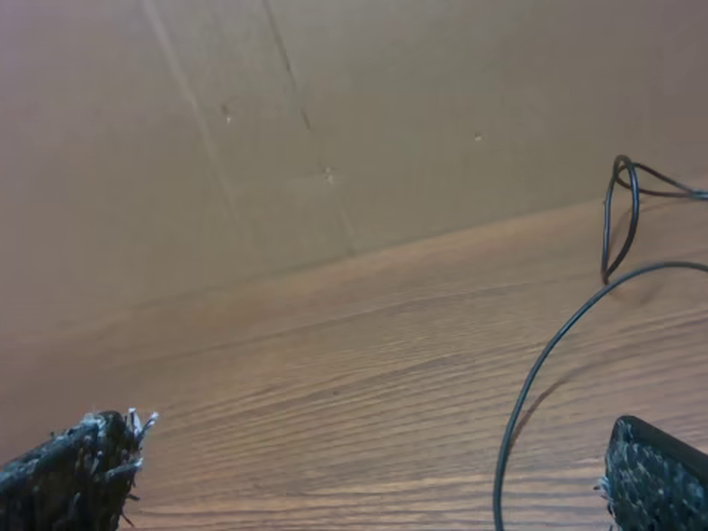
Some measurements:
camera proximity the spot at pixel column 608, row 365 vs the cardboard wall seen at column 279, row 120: the spot at pixel column 608, row 365
